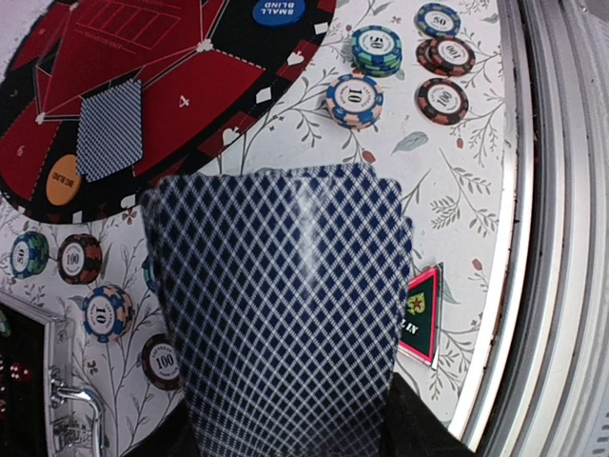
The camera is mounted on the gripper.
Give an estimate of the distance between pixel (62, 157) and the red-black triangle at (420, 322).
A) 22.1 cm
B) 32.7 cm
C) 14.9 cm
B)
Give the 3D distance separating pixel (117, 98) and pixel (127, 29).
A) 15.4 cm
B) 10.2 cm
B)
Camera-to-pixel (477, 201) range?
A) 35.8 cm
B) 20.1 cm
B)
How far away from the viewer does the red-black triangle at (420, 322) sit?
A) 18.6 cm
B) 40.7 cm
A)
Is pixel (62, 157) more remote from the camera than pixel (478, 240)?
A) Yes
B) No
A)
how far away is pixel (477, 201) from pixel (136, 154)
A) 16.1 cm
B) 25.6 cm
B)
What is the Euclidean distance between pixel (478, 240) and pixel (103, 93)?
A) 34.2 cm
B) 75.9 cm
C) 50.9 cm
A)
